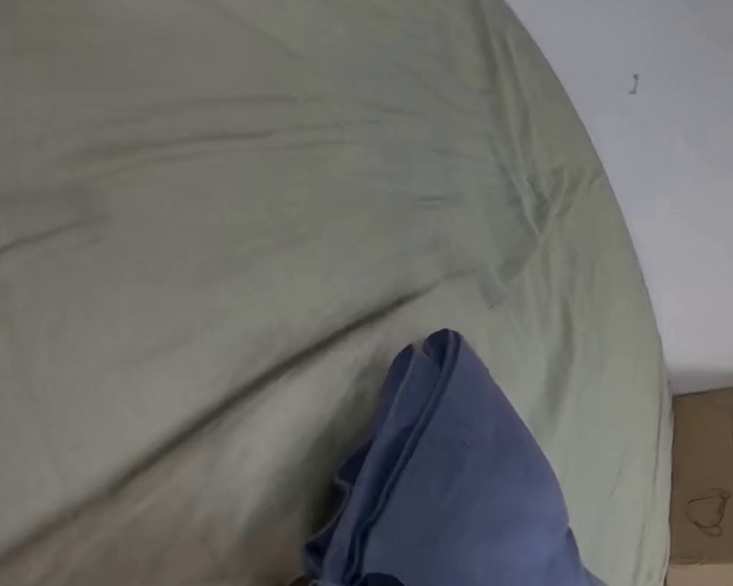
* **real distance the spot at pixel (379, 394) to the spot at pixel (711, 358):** 54 inches.
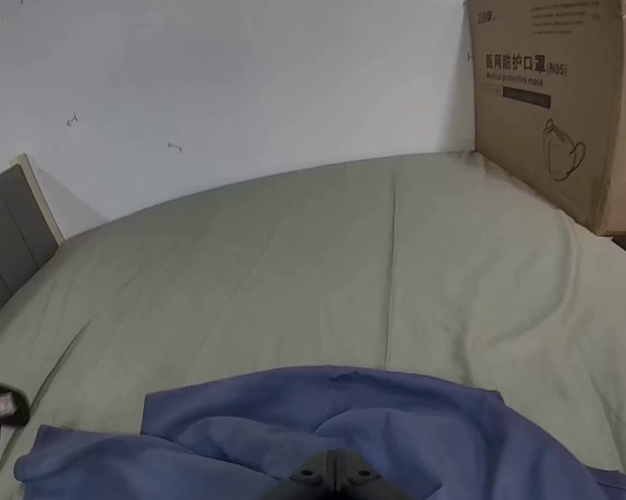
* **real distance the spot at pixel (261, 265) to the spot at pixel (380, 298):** 8 inches.
